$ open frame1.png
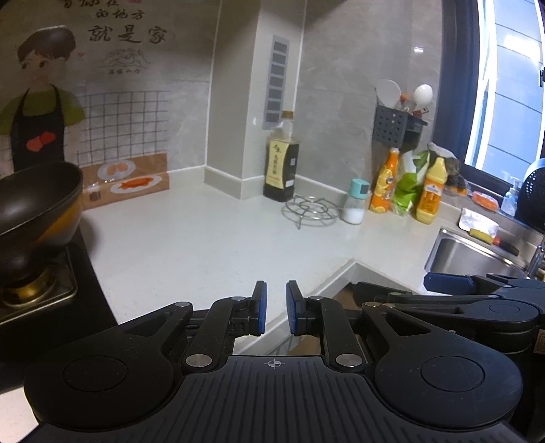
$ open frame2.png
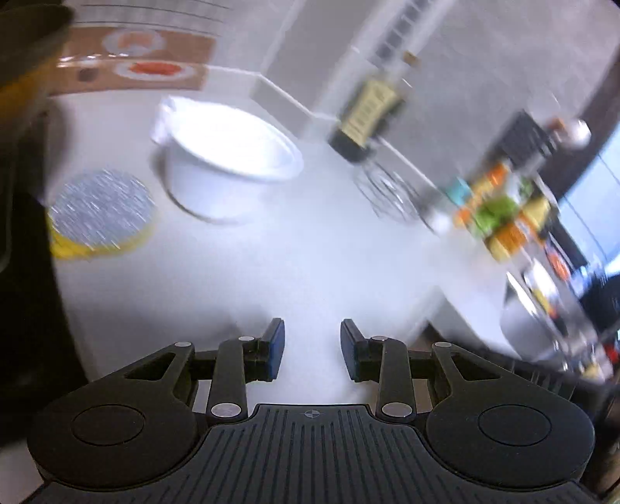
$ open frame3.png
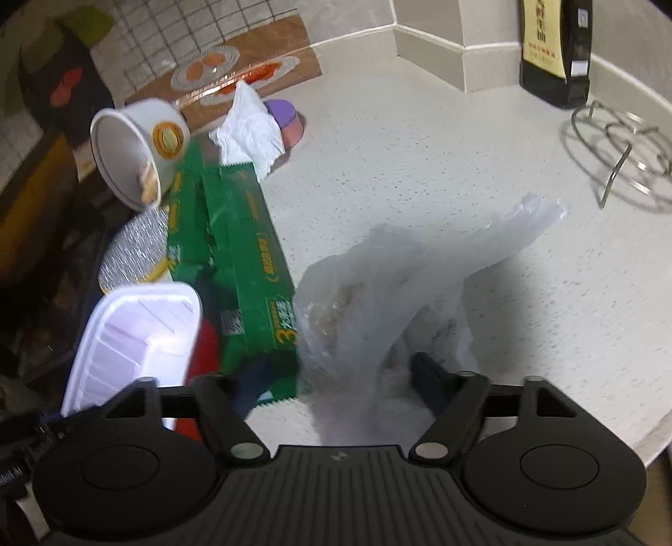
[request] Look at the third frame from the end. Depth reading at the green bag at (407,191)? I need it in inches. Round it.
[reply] About 31 inches.
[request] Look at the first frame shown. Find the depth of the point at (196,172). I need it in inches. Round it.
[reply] About 33 inches.
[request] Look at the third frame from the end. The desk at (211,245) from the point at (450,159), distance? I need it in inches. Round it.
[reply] About 32 inches.
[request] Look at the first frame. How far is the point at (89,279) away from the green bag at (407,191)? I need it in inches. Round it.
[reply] About 36 inches.
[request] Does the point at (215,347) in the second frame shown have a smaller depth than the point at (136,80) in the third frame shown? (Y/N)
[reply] Y.
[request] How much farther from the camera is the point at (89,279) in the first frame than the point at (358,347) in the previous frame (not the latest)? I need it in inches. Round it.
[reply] 10 inches.
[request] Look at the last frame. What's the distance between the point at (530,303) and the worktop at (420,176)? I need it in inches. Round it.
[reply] About 5 inches.
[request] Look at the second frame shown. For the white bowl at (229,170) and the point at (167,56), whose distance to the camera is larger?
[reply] The point at (167,56).
